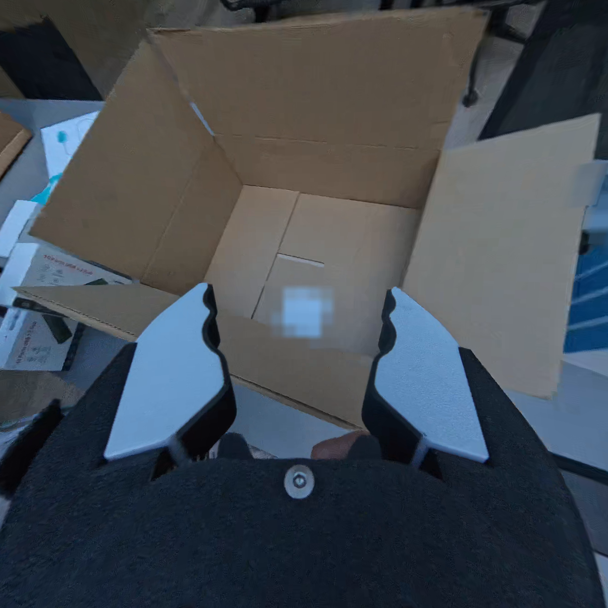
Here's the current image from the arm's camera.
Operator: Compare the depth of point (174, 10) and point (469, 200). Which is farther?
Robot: That's point (174, 10).
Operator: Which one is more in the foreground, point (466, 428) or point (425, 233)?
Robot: Point (466, 428) is closer to the camera.
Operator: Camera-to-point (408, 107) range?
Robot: Roughly 0.369 m from the viewpoint.
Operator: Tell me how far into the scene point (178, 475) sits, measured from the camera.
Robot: Its depth is about 0.049 m.
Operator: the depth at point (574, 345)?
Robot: The depth is 0.380 m.
